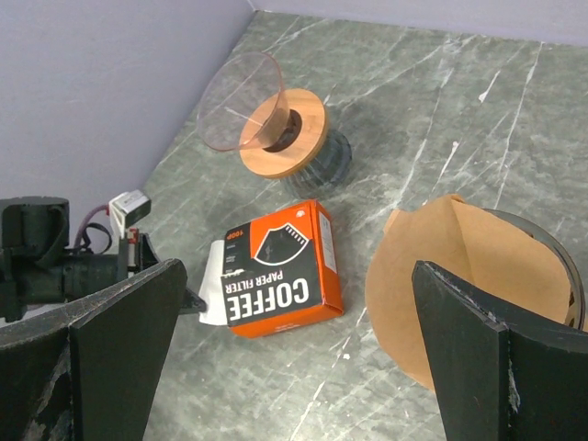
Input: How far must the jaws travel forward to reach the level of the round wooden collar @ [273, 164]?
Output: That'd be 27 cm.
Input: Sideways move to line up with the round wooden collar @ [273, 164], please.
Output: Estimate: 4 cm to the left.
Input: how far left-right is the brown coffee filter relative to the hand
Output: I'd say 9 cm to the right.
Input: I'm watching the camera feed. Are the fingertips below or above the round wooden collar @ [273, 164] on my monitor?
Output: The fingertips appear below the round wooden collar @ [273, 164] in the frame.
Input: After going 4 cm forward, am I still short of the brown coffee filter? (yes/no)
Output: Yes
